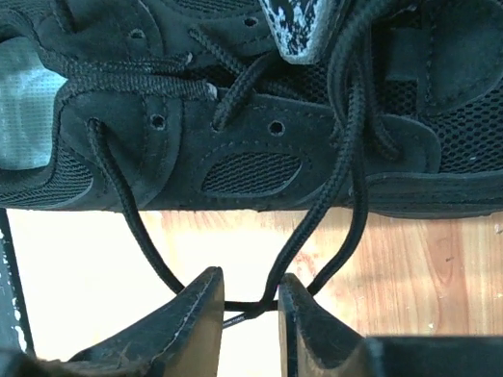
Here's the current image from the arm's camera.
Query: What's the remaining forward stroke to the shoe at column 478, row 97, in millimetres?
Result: 8 millimetres
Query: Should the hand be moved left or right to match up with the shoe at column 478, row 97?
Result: right
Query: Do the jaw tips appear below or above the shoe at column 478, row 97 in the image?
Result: below
